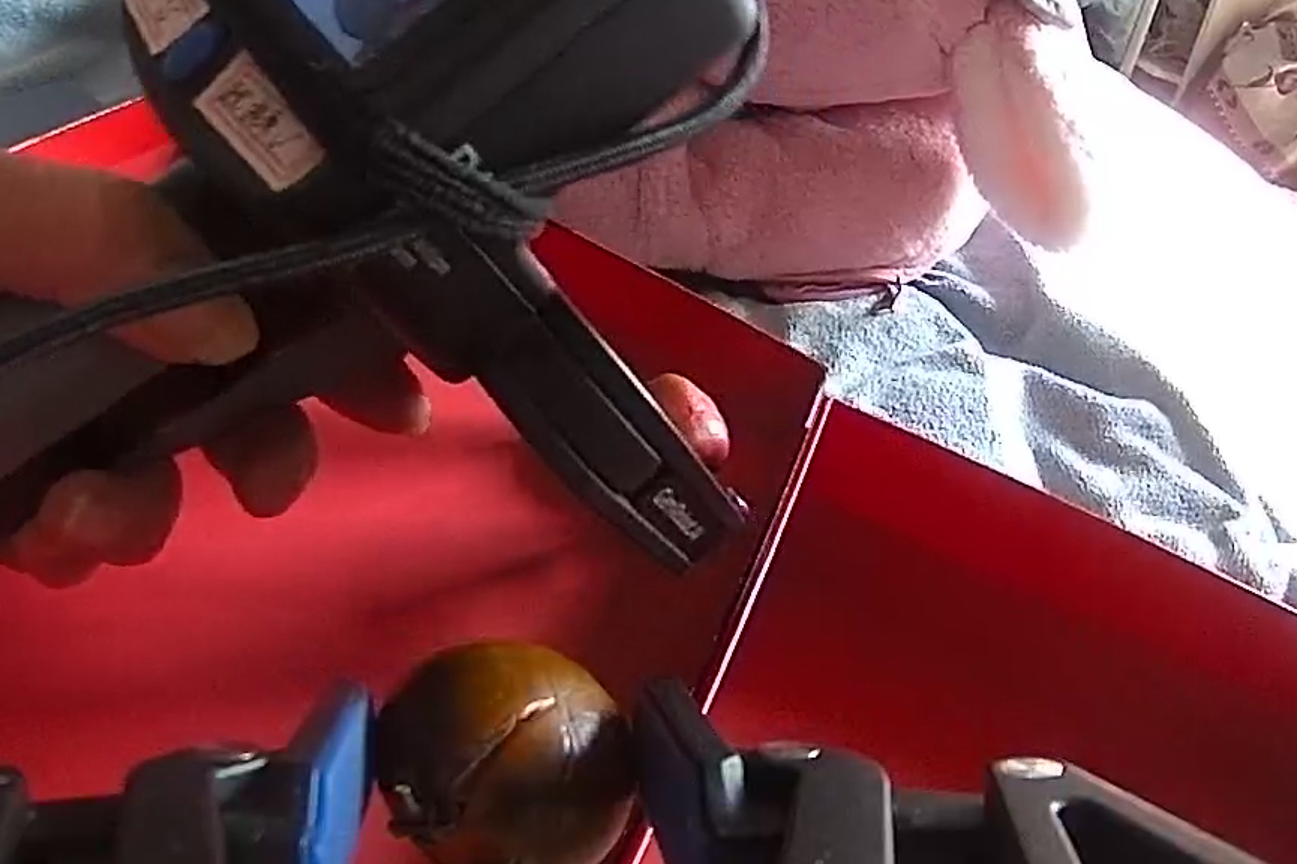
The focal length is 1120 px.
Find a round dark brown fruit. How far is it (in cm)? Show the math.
Pixel: (500, 758)
Edges: (408, 678), (609, 854)
Size in pixels = sqrt((609 - 408)^2 + (854 - 678)^2) = 267 px
Physical size: about 3.4 cm
Distance = focal length * physical size / size in pixels = 1120 * 3.4 / 267 = 14.3 cm
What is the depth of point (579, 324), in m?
0.174
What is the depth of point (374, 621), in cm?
25.5
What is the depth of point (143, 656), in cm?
22.9
